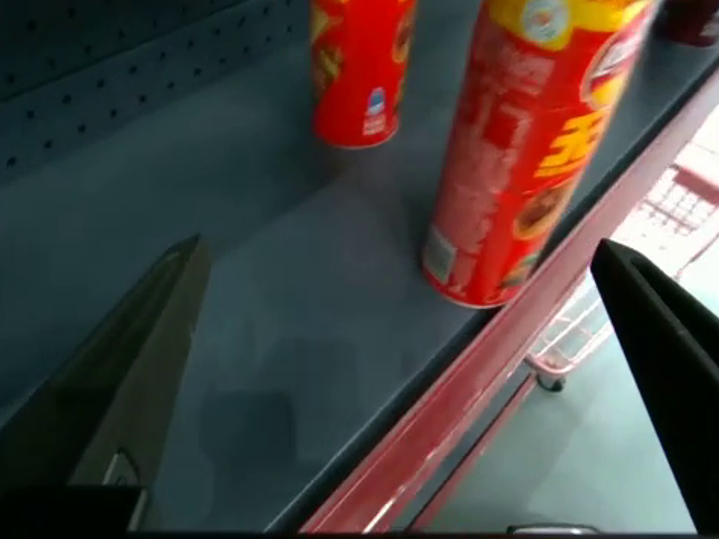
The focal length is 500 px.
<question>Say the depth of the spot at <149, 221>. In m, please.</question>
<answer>0.330 metres</answer>
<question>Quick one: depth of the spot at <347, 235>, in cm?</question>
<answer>32.8 centimetres</answer>
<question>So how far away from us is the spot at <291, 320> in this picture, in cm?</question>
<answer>28.8 centimetres</answer>
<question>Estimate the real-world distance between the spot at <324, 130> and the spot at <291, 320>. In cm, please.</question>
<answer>16.2 centimetres</answer>
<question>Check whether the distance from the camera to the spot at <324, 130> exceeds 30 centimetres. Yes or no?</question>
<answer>yes</answer>
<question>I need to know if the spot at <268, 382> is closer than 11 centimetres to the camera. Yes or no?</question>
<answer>no</answer>
